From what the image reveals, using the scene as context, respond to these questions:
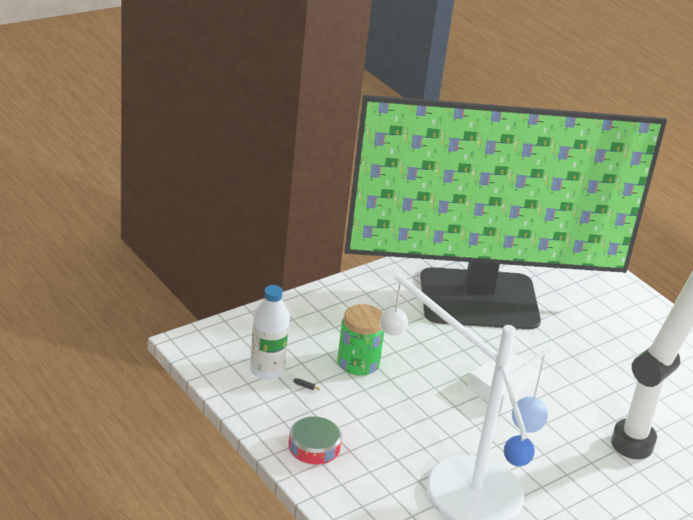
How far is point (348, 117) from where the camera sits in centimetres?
324.7

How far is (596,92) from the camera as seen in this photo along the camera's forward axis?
5292 mm

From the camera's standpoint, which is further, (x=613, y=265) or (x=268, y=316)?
(x=613, y=265)

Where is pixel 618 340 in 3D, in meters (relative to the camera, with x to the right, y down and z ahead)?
(0.507, 0.149, 2.543)

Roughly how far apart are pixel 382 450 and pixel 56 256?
2.081 metres

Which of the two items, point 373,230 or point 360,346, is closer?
point 360,346

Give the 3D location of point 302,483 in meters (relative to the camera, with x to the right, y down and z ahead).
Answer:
(-0.069, 0.352, 2.157)

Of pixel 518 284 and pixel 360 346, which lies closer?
pixel 360 346

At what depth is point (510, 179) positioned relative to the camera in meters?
2.444

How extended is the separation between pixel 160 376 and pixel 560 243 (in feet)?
4.921

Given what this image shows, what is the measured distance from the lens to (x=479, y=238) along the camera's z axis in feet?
8.256

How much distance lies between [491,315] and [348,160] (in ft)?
2.924

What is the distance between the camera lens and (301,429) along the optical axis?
220.7 cm

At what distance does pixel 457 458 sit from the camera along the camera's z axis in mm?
2217

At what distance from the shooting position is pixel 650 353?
2.180 metres

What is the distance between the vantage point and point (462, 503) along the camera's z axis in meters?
2.136

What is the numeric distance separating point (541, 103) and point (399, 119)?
9.510ft
